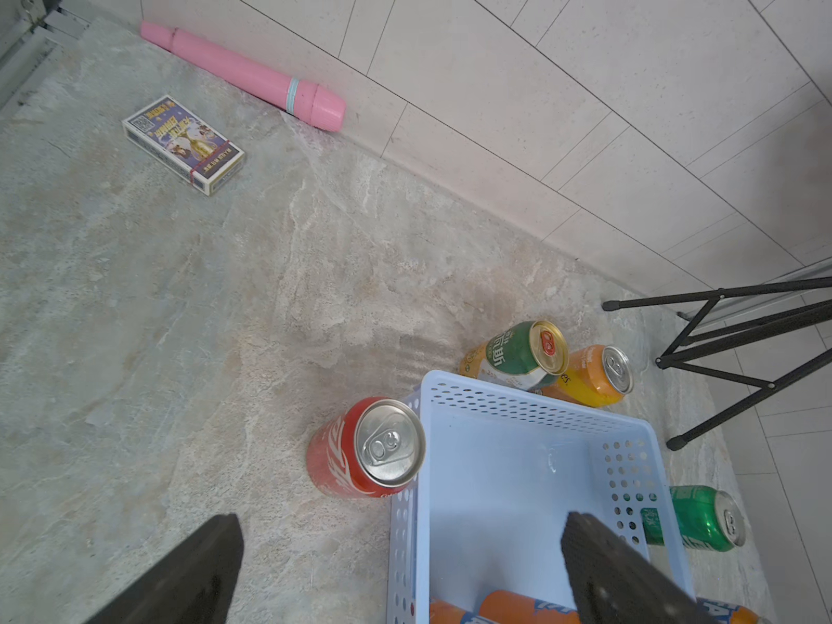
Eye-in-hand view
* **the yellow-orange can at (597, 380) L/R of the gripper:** right
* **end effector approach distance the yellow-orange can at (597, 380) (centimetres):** 24.7
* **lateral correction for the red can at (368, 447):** left
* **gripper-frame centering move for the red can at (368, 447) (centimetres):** 2.3 to the left and 7.7 down
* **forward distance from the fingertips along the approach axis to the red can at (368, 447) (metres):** 0.105
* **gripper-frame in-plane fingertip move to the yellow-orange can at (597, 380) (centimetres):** 20.8 to the right and 12.9 down
